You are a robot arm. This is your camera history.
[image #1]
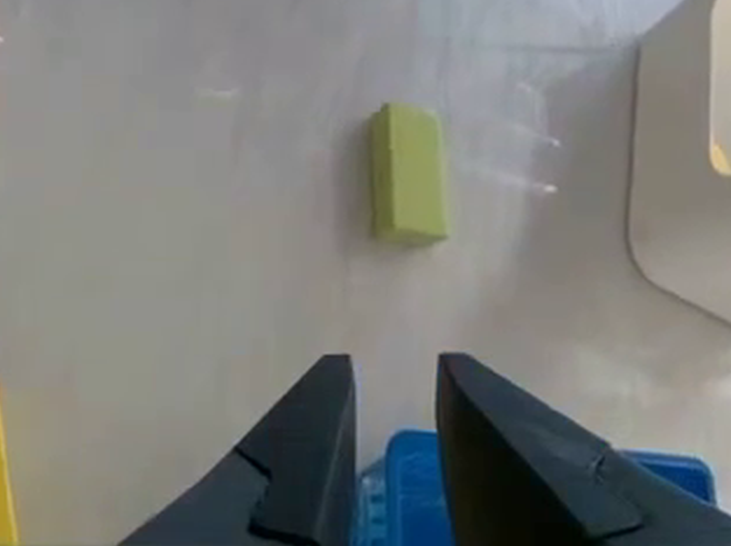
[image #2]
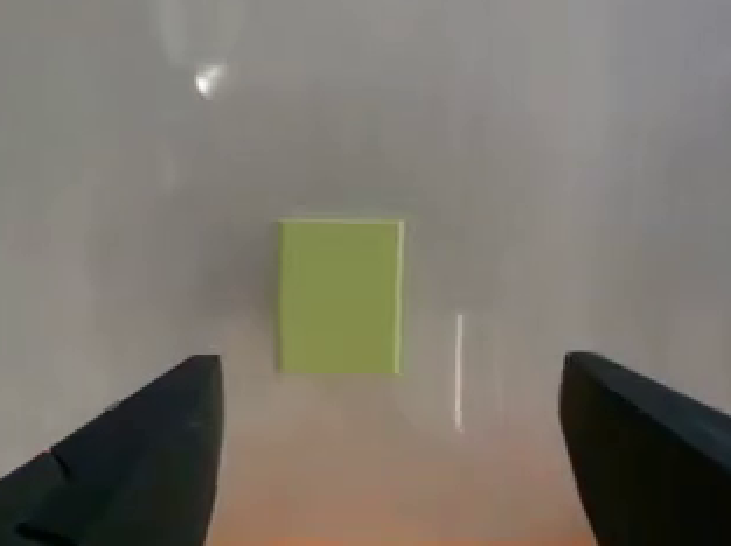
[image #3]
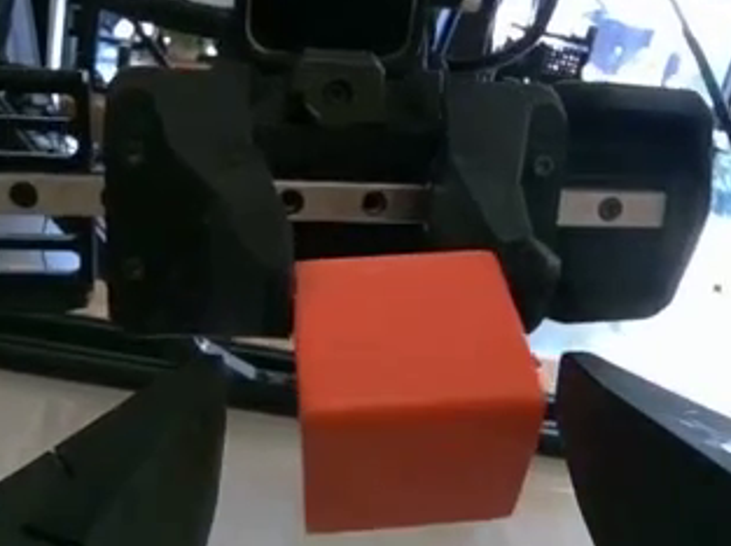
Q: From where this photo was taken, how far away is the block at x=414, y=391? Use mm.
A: 92 millimeters
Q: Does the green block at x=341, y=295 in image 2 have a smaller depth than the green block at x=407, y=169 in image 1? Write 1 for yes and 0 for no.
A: 1
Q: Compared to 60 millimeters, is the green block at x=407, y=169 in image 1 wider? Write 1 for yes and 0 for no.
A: 0
